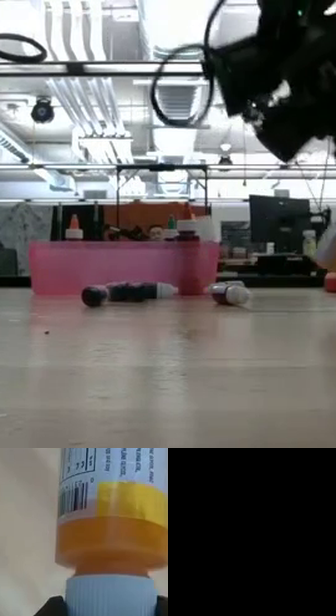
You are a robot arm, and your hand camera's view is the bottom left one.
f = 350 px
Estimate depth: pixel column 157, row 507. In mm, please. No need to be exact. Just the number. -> 100
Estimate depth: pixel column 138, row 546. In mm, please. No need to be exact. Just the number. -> 95
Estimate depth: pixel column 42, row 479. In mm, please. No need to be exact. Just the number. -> 218
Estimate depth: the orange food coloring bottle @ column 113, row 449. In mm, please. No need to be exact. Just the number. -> 100
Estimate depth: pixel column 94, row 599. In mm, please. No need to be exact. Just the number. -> 93
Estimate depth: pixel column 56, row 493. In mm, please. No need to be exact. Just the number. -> 222
